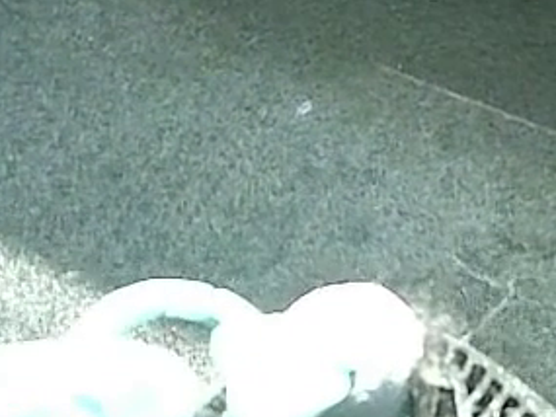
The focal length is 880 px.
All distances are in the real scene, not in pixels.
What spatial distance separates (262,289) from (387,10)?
0.081 meters

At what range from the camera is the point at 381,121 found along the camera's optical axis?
0.218m

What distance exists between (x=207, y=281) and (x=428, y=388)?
9.9 cm

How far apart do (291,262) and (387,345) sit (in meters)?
0.090

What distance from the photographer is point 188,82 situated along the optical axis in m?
0.232

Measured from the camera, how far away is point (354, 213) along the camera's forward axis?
0.689 feet

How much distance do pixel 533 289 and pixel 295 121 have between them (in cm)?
7.2

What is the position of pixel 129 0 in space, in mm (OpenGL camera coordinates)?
(-39, 55, -245)

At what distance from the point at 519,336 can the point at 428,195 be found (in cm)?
4.0

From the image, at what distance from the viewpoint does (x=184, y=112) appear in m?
0.229

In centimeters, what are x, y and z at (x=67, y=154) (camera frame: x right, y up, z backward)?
(-5.1, 1.3, -22.9)

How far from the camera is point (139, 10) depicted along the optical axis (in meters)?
0.243

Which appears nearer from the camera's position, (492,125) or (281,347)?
(281,347)

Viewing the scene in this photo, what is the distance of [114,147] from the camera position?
228 mm

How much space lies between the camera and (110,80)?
0.774 ft

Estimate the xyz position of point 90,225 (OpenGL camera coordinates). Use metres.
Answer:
(-0.044, -0.004, -0.221)

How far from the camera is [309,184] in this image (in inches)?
8.46

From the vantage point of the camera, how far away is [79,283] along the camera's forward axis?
8.47 inches

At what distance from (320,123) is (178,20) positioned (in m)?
0.050

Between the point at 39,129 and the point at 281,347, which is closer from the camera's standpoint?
the point at 281,347

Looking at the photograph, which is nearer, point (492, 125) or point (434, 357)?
point (434, 357)
